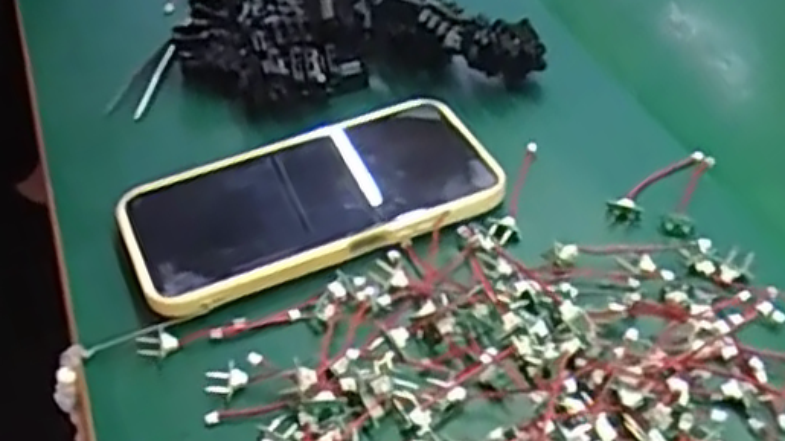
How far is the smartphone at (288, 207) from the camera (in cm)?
45.0
